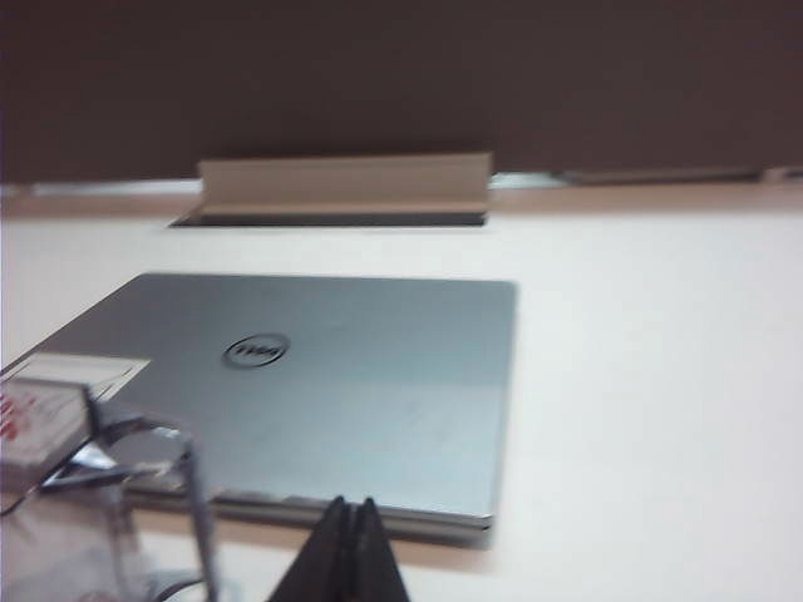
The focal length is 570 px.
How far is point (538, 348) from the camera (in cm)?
38.6
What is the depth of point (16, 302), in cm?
51.2
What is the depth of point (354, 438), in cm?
28.8
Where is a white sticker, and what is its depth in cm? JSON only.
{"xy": [107, 375], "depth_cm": 35.4}
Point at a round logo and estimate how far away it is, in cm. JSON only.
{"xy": [260, 350], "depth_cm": 36.8}
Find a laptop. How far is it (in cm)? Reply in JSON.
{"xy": [319, 389], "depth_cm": 32.6}
